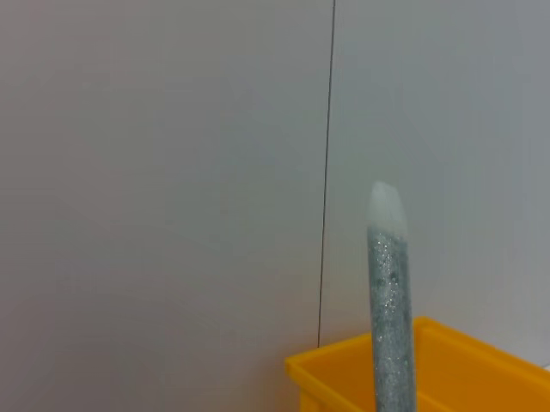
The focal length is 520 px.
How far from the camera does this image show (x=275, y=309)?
0.373 m

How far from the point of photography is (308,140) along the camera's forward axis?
36.2cm

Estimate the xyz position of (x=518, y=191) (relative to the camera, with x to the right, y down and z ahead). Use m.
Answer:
(0.242, -0.016, 0.512)

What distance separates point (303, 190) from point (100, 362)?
0.171m

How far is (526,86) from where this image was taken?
48.8 cm

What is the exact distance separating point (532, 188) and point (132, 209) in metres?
0.407

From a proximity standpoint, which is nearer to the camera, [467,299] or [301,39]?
[301,39]

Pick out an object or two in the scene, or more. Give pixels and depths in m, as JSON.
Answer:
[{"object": "trash can", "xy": [430, 369], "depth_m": 0.410}]

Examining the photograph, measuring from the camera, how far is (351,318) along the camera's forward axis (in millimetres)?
417

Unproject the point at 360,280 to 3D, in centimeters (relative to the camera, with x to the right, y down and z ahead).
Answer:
(7.3, 5.7, 41.6)

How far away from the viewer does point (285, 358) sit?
0.386m

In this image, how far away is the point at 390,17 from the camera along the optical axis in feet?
1.259

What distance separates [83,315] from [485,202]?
36.4 cm

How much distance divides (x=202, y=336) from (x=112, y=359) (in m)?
0.059

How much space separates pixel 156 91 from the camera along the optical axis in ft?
0.974

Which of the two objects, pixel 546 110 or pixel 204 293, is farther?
pixel 546 110

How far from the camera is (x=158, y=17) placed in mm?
290

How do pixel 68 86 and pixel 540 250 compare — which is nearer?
pixel 68 86
